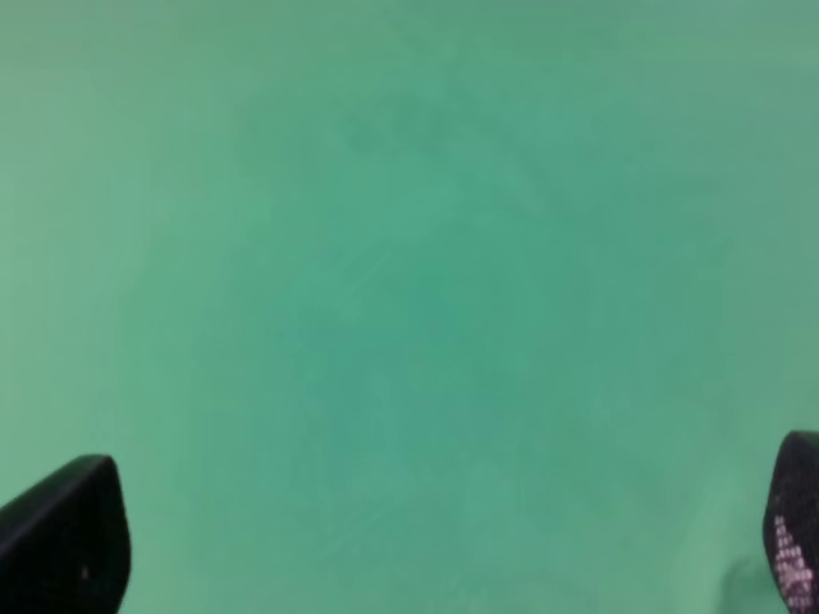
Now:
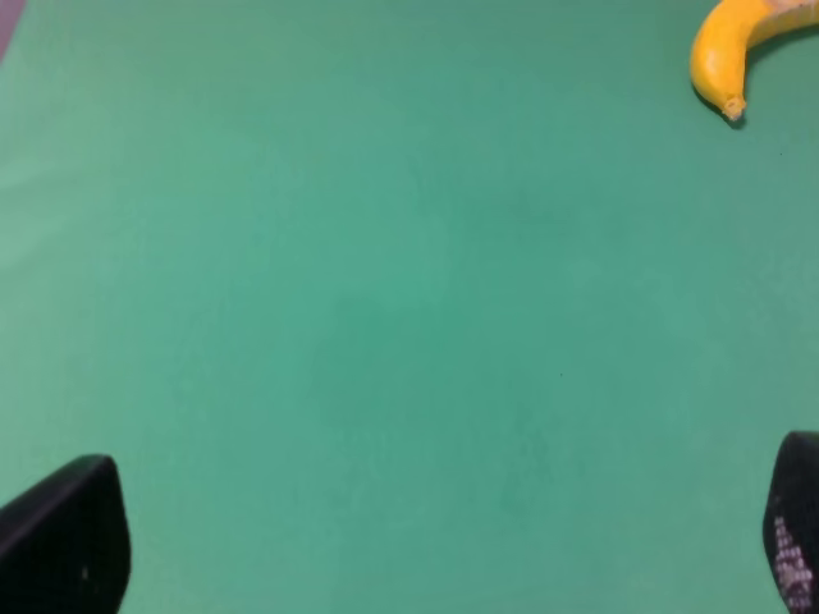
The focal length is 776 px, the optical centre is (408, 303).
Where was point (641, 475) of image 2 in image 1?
[456, 368]
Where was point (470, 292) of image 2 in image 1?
[235, 253]
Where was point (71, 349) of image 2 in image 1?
out of view
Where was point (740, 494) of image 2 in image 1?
[546, 350]
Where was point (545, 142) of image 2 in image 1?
[259, 69]
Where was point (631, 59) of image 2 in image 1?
out of view
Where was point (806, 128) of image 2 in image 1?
out of view
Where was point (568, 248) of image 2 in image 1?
[319, 173]
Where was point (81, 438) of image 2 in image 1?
out of view
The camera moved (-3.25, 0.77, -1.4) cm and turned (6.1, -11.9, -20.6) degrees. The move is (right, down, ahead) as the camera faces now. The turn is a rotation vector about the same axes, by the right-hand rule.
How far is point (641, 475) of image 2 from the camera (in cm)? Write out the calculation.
Match in image 1: (456, 368)
Lens distortion: small
With the camera's turn undone = (456, 368) rotated by (-6.1, 11.9, 20.6) degrees = (578, 497)
Shift in x = 578 − 641 = -63 px
Pixels from centre = 578 − 408 = 170 px
Depth = (focal length × move right − pixels from centre × move ahead) / shift = (776 × (-3.25) − 170 × (-1.4)) / (-63) = (-2522 − (-238)) / (-63) = -2284 / (-63) = 36.3 cm
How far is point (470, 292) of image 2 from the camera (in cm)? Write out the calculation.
Match in image 1: (235, 253)
Lens distortion: small
With the camera's turn undone = (235, 253) rotated by (-6.1, 11.9, 20.6) degrees = (409, 307)
Shift in x = 409 − 470 = -61 px
Pixels from centre = 409 − 408 = 1 px
Depth = (focal length × move right − pixels from centre × move ahead) / shift = (776 × (-3.25) − 1 × (-1.4)) / (-61) = (-2522 − (-1.4)) / (-61) = -2520.6 / (-61) = 41.3 cm
